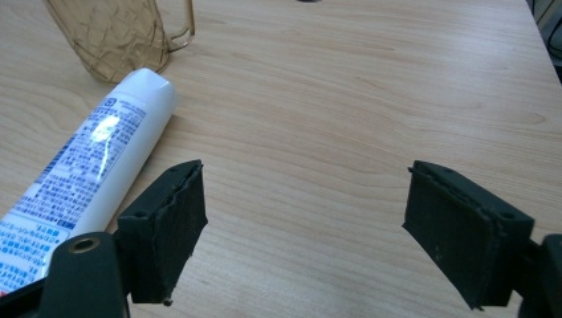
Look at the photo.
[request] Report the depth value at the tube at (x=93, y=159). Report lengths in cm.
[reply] 15.3 cm
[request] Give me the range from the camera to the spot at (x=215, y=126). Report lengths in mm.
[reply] 209 mm
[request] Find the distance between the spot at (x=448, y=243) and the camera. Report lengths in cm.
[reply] 7.9 cm
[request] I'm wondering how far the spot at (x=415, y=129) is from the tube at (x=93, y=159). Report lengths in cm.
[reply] 20.4 cm
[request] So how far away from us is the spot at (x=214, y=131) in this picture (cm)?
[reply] 20.6 cm
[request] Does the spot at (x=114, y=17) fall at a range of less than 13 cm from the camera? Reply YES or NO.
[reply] NO
